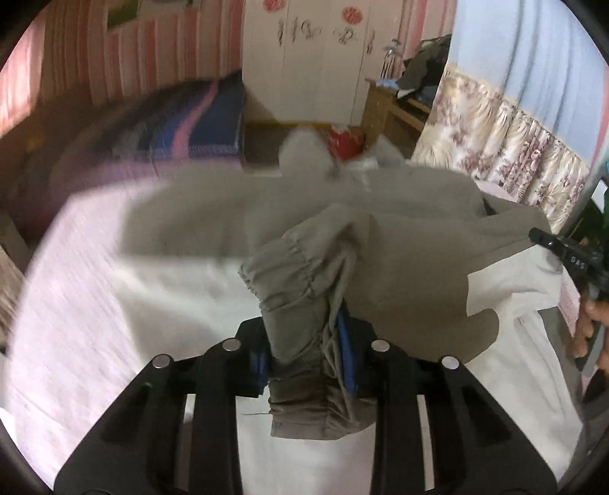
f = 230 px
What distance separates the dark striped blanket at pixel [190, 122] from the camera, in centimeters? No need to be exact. About 98 centimeters.
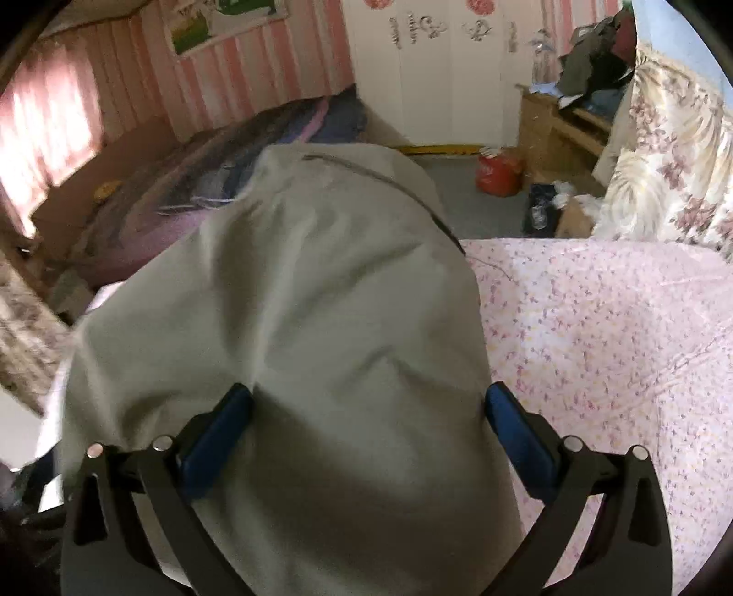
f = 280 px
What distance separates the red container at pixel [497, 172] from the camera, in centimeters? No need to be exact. About 146 centimeters.
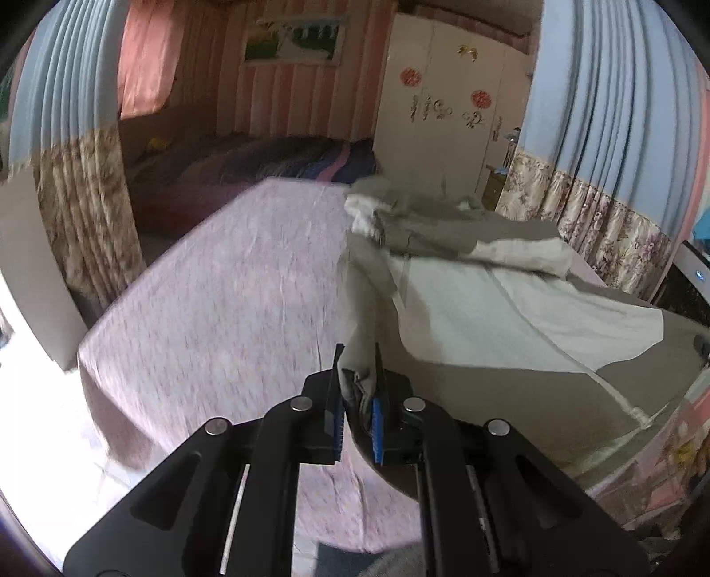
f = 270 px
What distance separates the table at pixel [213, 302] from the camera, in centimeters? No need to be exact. About 30 centimeters.
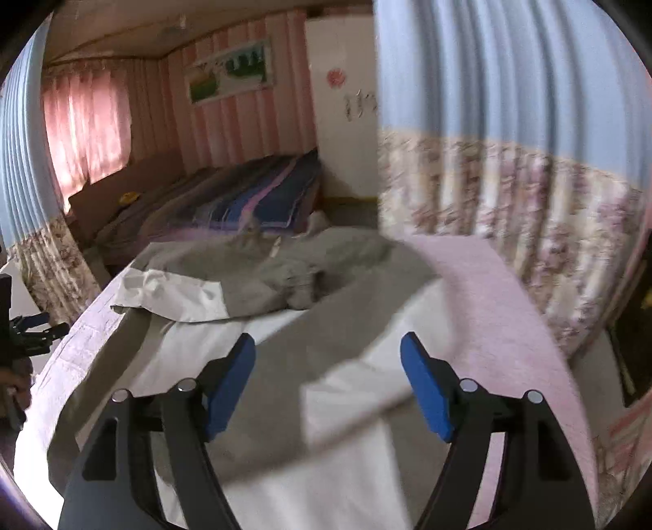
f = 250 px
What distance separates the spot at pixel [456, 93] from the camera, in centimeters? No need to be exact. About 36 centimeters.
